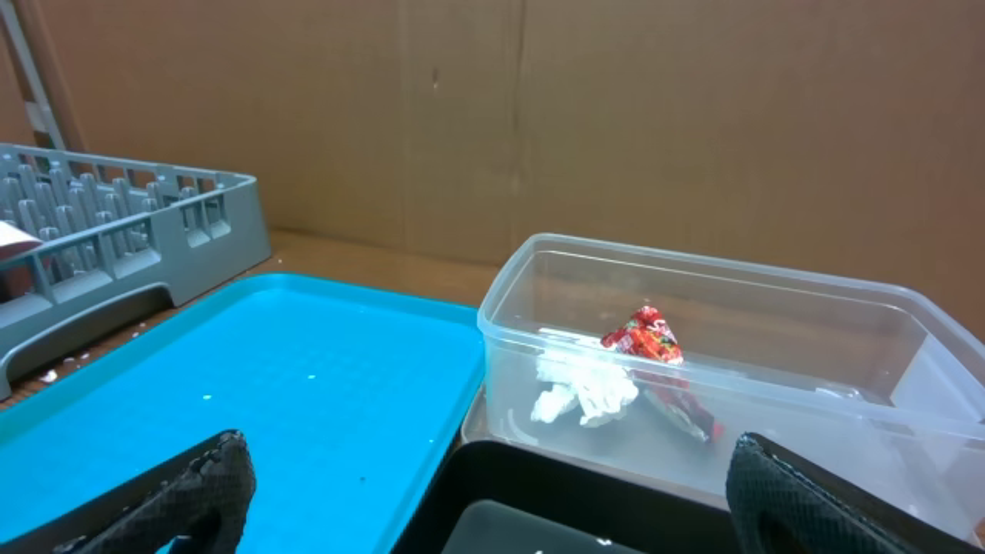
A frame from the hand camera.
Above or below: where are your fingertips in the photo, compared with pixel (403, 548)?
Above.
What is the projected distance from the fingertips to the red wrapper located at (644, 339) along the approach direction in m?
0.291 meters.
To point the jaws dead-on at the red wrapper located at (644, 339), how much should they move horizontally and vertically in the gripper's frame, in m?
0.130 meters right / 0.154 meters down.
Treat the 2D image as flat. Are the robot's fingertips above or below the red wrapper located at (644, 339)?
Below.
